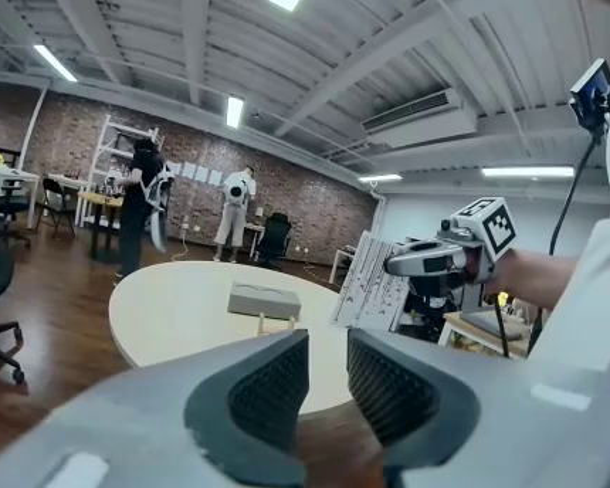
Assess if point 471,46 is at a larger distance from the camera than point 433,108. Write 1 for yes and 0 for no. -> 0
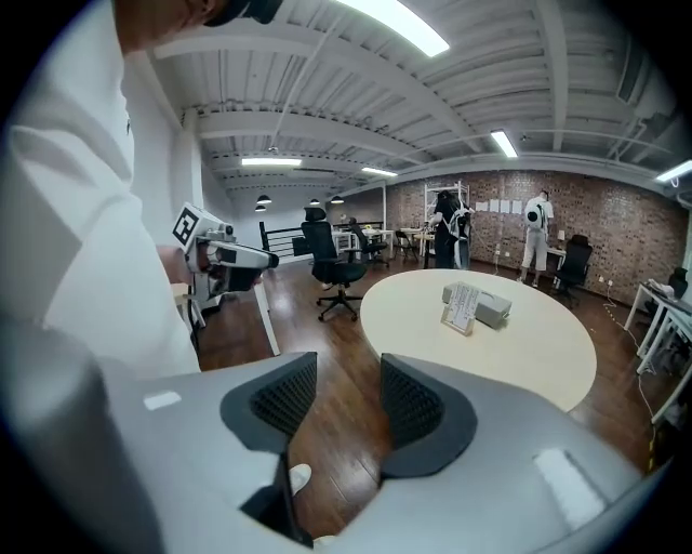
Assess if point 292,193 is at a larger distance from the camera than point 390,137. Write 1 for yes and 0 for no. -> 1
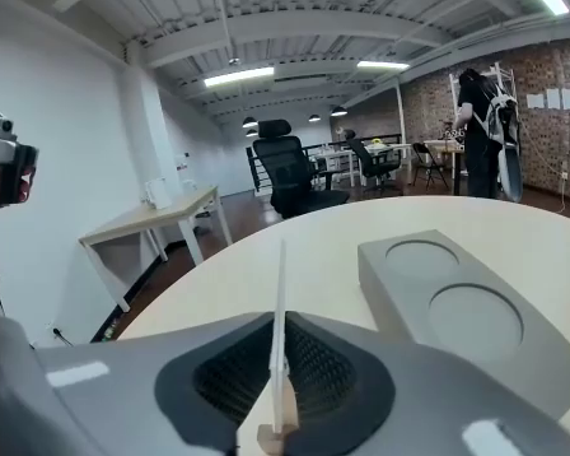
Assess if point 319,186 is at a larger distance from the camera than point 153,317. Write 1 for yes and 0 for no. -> 1
